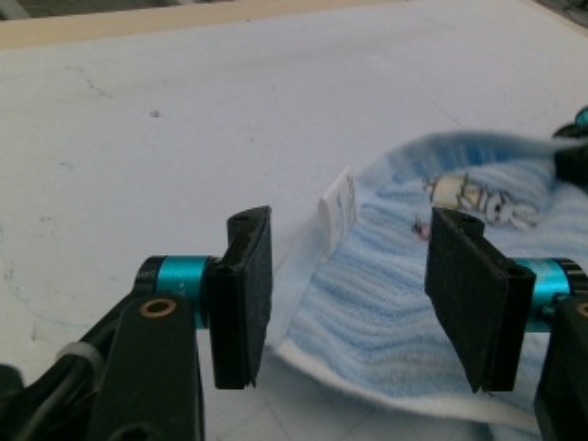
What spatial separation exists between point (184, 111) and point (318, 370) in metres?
0.17

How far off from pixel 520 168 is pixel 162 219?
185 millimetres

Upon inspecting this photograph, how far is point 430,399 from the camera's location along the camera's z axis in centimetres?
13.8

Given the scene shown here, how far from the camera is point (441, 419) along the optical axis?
0.470ft

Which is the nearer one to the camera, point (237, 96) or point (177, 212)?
point (177, 212)

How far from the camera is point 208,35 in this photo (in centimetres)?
30.7

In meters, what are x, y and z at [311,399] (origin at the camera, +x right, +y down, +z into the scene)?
(0.007, 0.066, 0.146)

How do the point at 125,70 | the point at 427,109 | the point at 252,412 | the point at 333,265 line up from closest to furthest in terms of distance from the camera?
the point at 252,412 < the point at 333,265 < the point at 125,70 < the point at 427,109

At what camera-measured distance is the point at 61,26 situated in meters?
0.29

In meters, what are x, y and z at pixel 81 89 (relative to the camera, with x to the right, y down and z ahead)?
(-0.126, -0.078, 0.241)

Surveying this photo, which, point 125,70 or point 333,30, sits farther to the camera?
point 333,30

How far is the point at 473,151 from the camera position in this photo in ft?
0.70

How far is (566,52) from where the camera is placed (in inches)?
16.60

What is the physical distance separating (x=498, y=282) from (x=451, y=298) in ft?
0.07

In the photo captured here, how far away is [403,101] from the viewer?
0.29 m

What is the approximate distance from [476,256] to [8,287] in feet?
0.55

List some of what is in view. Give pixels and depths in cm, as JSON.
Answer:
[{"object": "white tag", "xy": [339, 208], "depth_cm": 18.6}]

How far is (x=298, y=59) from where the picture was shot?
0.31 metres
